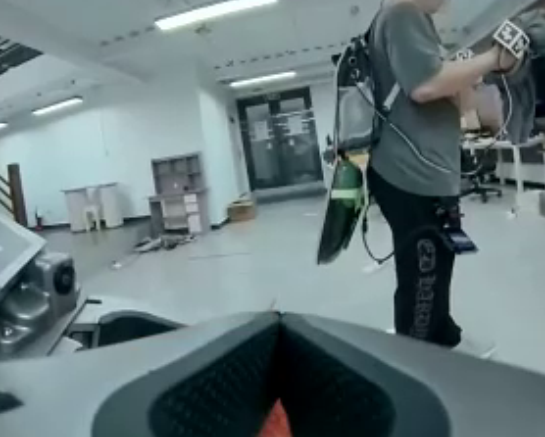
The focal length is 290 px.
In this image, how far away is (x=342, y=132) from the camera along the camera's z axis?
34.53 inches

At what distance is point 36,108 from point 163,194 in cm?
247.9

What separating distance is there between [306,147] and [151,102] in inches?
89.60

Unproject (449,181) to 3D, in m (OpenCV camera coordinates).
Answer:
(0.523, -0.095, 0.789)

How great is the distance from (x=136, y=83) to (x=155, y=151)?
997 mm

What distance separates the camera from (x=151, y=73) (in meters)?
3.567

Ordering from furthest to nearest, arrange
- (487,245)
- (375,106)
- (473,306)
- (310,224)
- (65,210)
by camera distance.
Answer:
(65,210) > (310,224) > (487,245) > (473,306) > (375,106)

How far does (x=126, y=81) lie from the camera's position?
3.524 metres

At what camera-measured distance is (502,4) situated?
239.7 centimetres

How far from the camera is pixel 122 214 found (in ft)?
13.619

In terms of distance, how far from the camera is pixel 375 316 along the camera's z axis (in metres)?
1.484

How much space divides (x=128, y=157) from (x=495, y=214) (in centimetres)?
447.4

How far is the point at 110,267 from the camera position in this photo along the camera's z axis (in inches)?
111.93

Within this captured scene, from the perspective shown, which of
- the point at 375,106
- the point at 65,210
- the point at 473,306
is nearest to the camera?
the point at 375,106

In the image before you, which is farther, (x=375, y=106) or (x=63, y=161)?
(x=63, y=161)

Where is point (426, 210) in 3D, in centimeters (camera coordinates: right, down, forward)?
(45.3, -1.2, 81.9)

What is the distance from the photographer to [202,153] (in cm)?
383.1

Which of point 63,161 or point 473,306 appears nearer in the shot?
point 473,306

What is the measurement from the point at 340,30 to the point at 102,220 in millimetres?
4278

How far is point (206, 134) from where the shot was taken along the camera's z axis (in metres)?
3.821

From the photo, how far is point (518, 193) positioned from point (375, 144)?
8.872ft

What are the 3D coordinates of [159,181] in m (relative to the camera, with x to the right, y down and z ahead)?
(-1.571, -0.485, 3.999)
